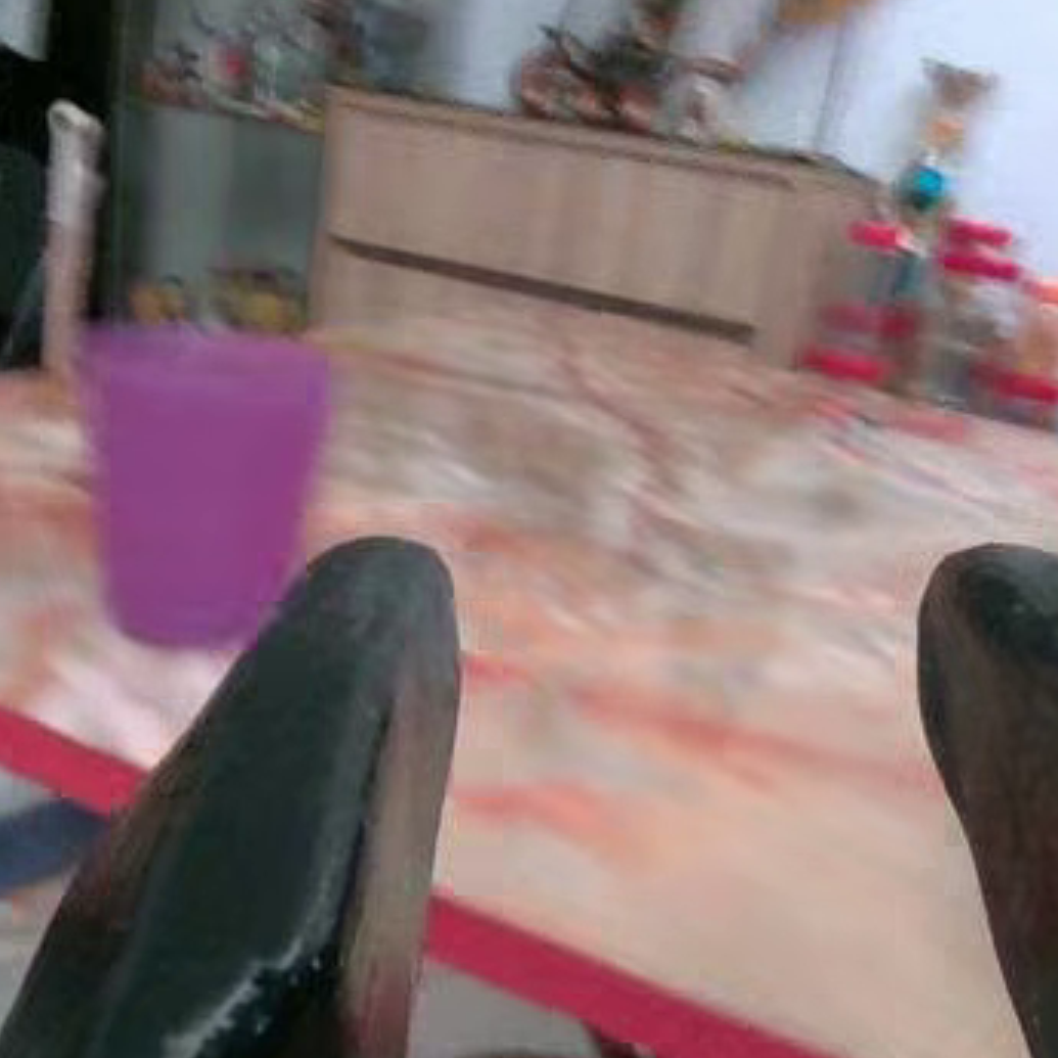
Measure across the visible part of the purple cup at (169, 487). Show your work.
True size ≈ 6.0 cm
Edges: (93, 487), (311, 487)
Size in pixels = 311 − 93 = 218 px
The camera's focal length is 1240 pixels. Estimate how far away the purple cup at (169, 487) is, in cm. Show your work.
Depth = focal length × true size ÷ size in pixels = 1240 × 6.0 ÷ 218 = 34.1 cm
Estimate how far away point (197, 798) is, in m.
0.062
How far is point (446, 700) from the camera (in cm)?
9.2
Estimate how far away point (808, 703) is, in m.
0.406
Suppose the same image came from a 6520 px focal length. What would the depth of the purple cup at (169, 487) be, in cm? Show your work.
Depth = focal length × true size ÷ size in pixels = 6520 × 6.0 ÷ 218 = 179.4 cm
